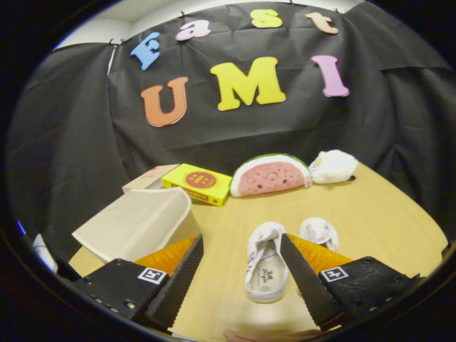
1. How far is the cardboard box at 149,180 to the yellow carton at 204,184? In meters, please.
approximately 0.240 metres
2. how long is the thing, the watermelon-slice plush
In meters, please.
approximately 0.276 metres
3. I'd like the distance from the camera to the yellow carton. In meters, please.
approximately 0.602 metres
